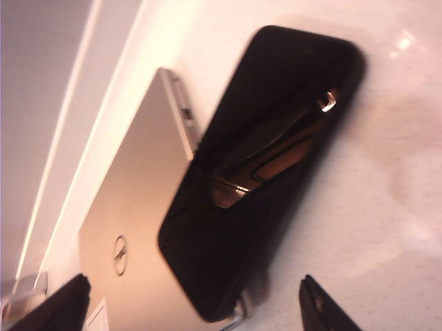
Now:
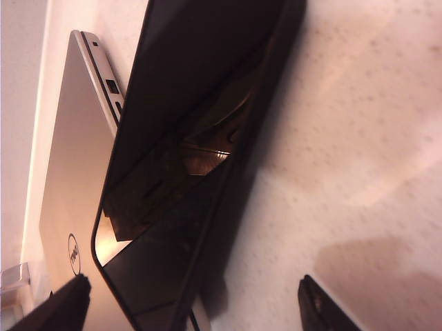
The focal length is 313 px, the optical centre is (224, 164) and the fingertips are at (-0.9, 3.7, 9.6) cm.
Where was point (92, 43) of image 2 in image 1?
[173, 79]
